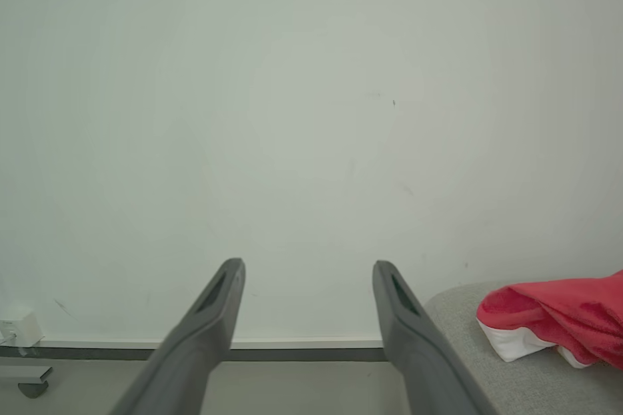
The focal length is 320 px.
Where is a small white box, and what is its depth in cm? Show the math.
Position in the image: (21, 325)
Endpoints: (12, 311), (27, 347)
Apparent size = √((27 − 12)² + (347 − 311)²) = 39 px
Actual size ≈ 10.5 cm
Depth = focal length × actual size ÷ apparent size = 320 × 10.5 ÷ 39 = 86.2 cm
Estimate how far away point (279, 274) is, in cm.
75.8
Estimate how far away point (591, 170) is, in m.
0.590
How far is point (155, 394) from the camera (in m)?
0.063
